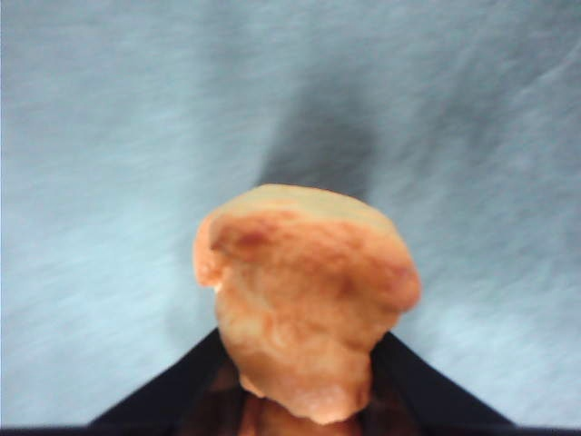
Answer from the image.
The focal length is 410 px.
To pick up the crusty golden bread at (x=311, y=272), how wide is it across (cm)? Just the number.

4.4

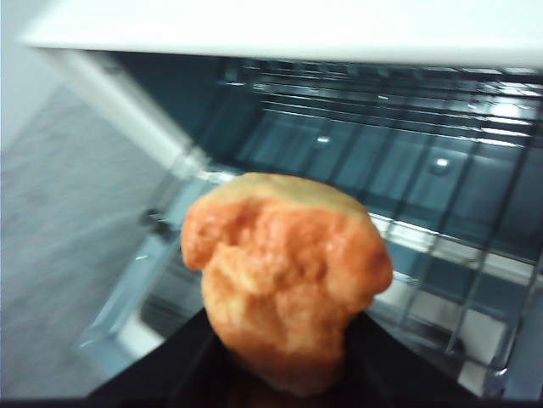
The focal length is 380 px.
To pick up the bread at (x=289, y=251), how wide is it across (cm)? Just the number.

4.3

